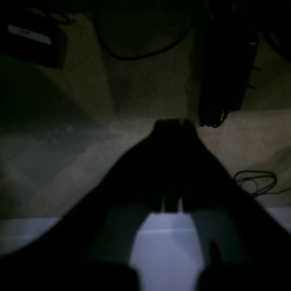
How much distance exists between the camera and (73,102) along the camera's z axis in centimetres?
76.3

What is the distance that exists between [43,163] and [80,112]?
0.35 m

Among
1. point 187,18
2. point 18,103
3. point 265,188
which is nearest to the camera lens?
point 187,18

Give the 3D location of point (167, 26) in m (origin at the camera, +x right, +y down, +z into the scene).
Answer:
(0.059, -0.311, 0.574)

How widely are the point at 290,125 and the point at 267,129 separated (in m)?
0.09

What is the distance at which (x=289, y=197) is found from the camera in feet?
3.82

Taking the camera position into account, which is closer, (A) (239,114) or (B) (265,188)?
(A) (239,114)

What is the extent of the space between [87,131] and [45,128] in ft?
0.49

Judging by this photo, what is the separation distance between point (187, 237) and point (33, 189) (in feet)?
2.75

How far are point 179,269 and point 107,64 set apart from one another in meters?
1.05

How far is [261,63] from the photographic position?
0.64 meters

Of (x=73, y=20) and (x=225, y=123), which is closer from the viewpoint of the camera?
(x=73, y=20)

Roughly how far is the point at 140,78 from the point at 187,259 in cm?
97.0

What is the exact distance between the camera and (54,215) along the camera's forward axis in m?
1.32

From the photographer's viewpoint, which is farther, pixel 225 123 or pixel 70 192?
pixel 70 192

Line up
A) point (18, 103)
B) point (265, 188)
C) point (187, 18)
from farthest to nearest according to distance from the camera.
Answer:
point (265, 188), point (18, 103), point (187, 18)

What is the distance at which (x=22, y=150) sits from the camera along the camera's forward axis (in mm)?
946

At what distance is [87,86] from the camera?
719 mm

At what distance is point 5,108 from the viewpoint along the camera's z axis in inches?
31.61

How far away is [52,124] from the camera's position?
0.84 metres

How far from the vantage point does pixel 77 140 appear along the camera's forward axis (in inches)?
35.03

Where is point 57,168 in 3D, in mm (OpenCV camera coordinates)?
(-386, 101, 1014)

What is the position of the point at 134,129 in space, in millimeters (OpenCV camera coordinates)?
(-40, -58, 831)
